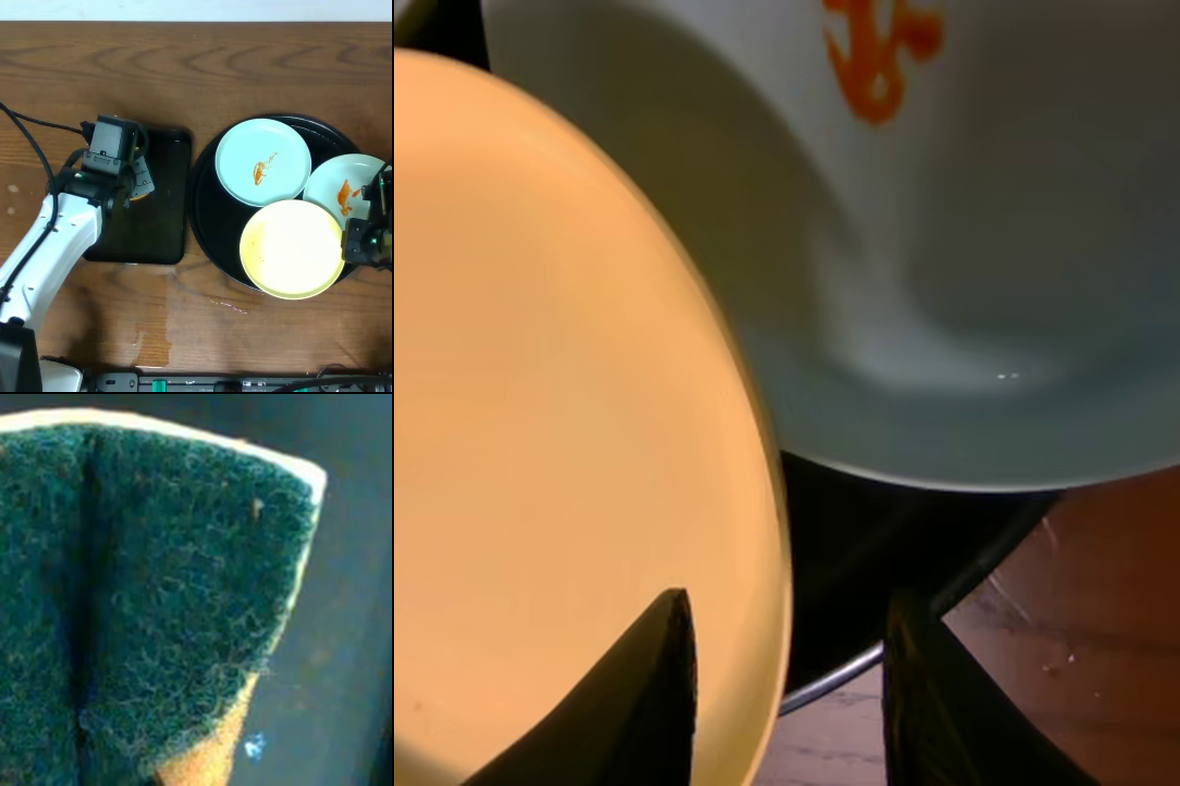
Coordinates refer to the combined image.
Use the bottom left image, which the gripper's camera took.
**I want to know how far the folded green-and-orange sponge @ (82,597) is from the camera. [cm]**
Around 9.0 cm.

**Can you tell how far the spot at pixel (253,750) is from the camera in cm?**
Somewhere near 20.3 cm.

**How far is the spot at pixel (373,537) from where the picture was taken in cm?**
Depth: 21.1 cm.

**Find the distance between the spot at pixel (133,400) and the spot at pixel (263,404). [cm]**
Just about 3.4 cm.

